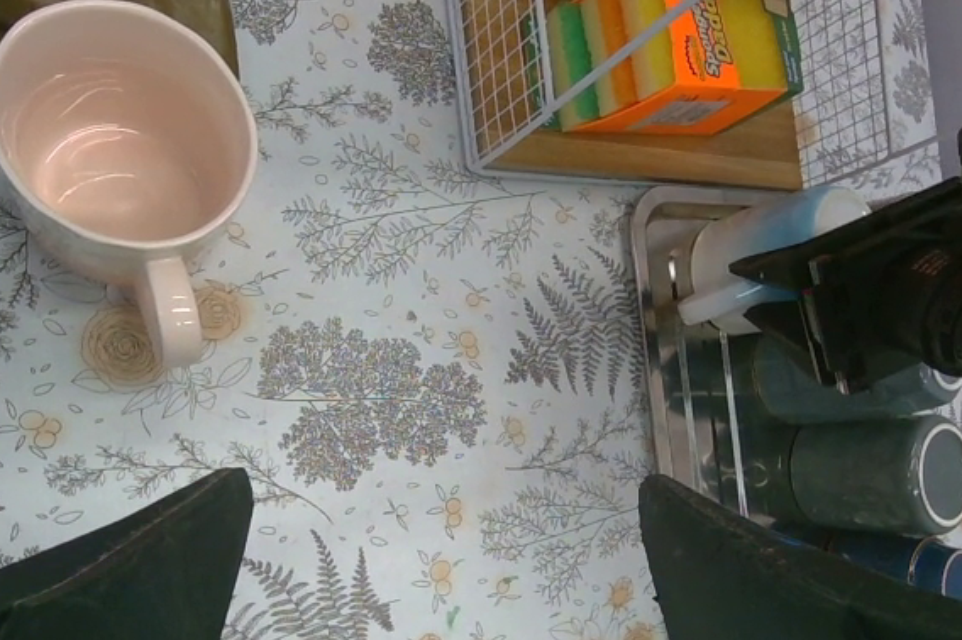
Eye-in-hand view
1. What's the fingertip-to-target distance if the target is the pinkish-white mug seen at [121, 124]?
That's about 25.0 centimeters.
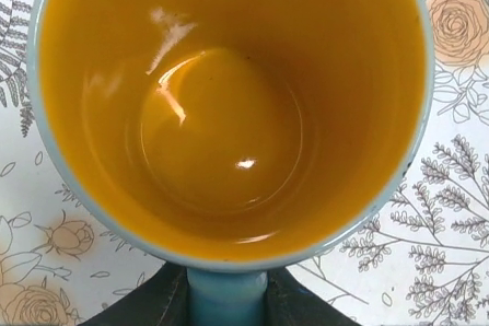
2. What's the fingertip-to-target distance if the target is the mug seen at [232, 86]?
That's about 5.7 centimeters.
